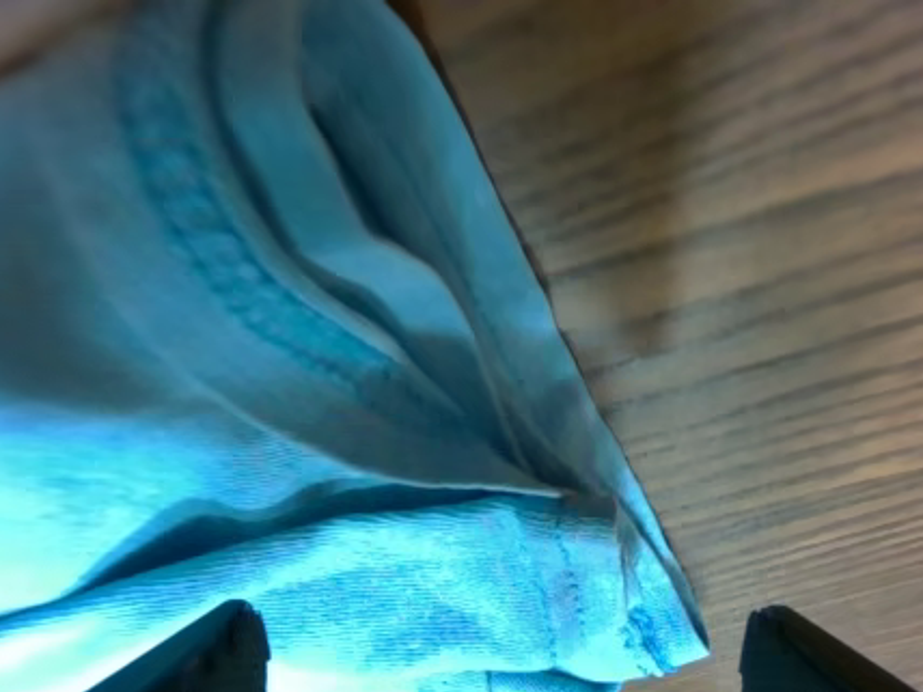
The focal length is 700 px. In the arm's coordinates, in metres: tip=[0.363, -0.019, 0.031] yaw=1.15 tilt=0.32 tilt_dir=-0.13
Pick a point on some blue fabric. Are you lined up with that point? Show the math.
Blue fabric: at (328, 483)
Where the gripper would land: (490, 517)
Error right in the picture ≈ -0.025 m
Error up in the picture ≈ 0.003 m
Picture right, in the arm's axes = (cos(yaw), sin(yaw)) = (cos(1.15), sin(1.15)) = (0.408, 0.913)
Picture up, in the arm's axes = (-sin(yaw), cos(yaw)) = (-0.913, 0.408)
Move = error right × picture right + error up × picture up = -0.025 × (0.408, 0.913) + 0.003 × (-0.913, 0.408) = (-0.013, -0.022) m
Target = tip + move = (0.363, -0.019) + (-0.013, -0.022) = (0.350, -0.041) m
Distance to move = √((-0.013)² + (-0.022)²) = 0.026 m
Lined up (within 0.02 m)? 0.026 ≥ 0.02, so no
